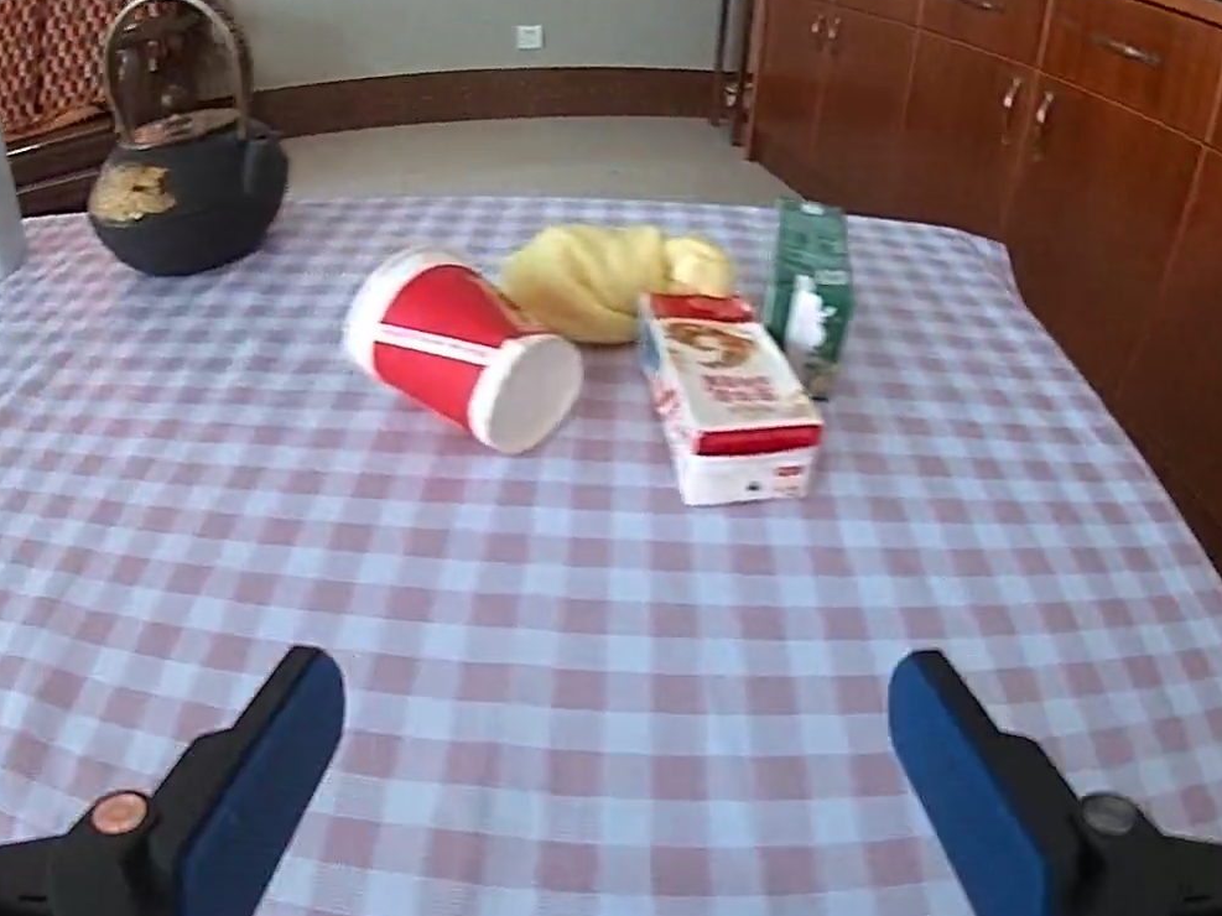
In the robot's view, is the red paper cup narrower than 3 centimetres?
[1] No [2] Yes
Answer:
1
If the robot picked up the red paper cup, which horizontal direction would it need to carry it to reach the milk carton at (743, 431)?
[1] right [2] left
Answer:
1
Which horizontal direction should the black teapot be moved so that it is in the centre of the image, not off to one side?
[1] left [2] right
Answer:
2
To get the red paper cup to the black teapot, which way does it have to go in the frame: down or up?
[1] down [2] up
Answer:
2
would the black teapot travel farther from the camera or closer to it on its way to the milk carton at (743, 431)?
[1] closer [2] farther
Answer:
1
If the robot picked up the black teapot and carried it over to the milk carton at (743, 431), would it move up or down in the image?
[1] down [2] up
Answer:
1
